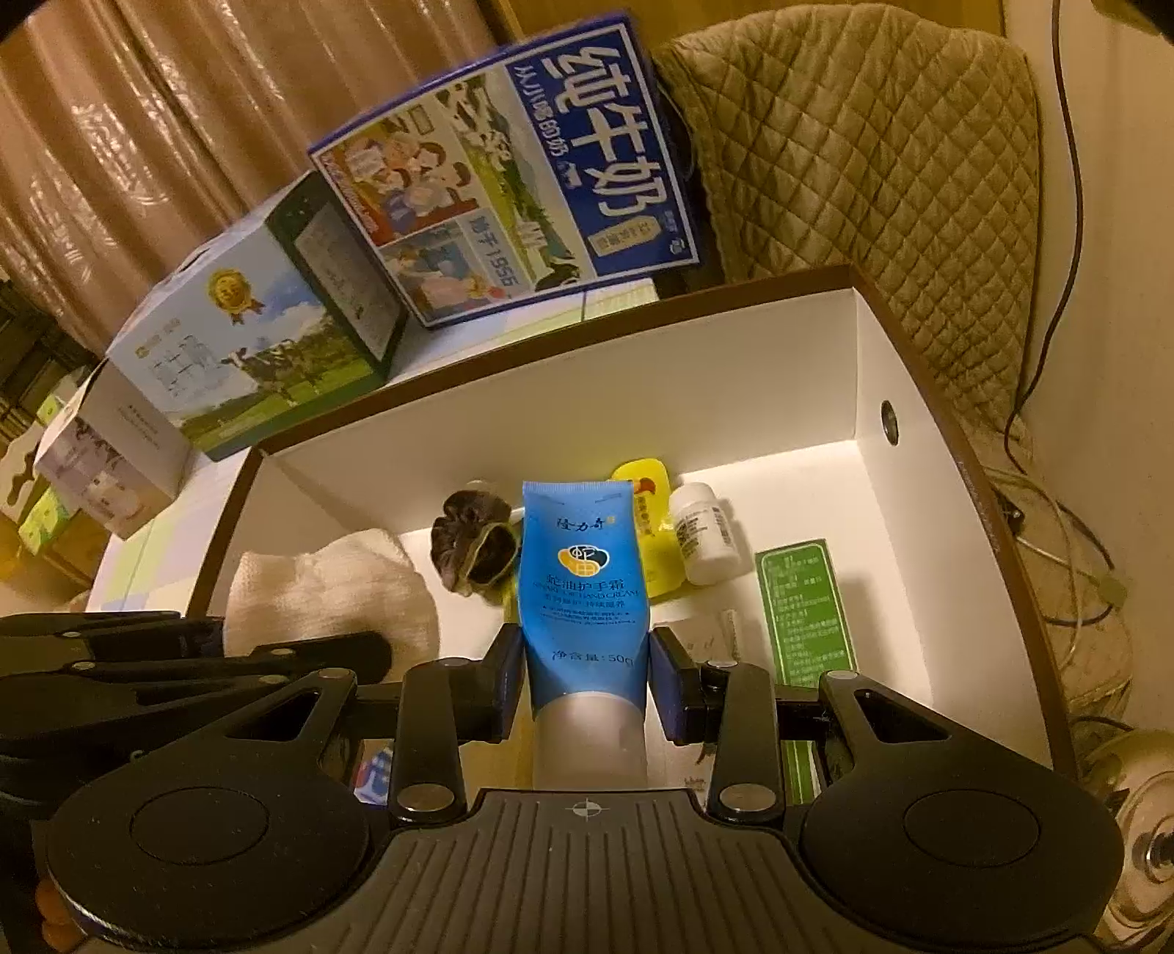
please estimate depth for the white pill bottle
In m, please. Leave out the unit.
Answer:
0.253
What would you say the width of the white pill bottle is? In m, please. Leave out the unit.
Answer:
0.026
Okay, and how long is the white pill bottle? In m, please. Leave out the unit.
Answer:
0.052
How far away from the viewer does the blue tube sit? In m, please. Leave out the unit.
Answer:
0.152
how far apart the blue tube located at [580, 581] and the white pill bottle located at [711, 555]
In m, please. Leave out the unit.
Answer:
0.118
Estimate the blue tube's real width, not how big it looks in the image. In m, please. Leave out the unit.
Answer:
0.035
